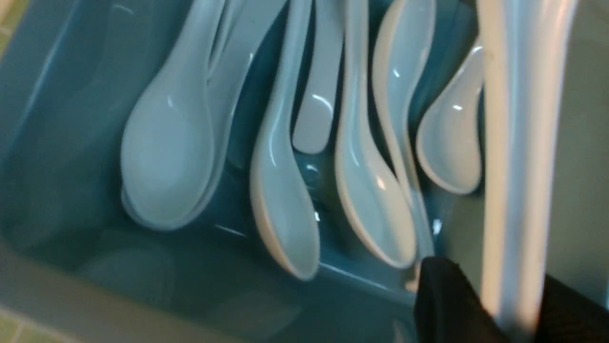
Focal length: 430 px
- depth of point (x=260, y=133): 20 centimeters.
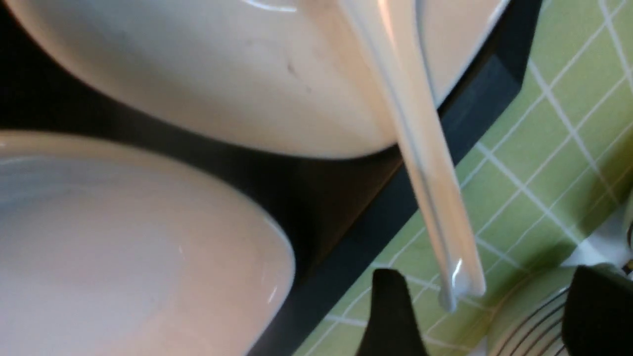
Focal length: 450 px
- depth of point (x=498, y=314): 34 centimeters.
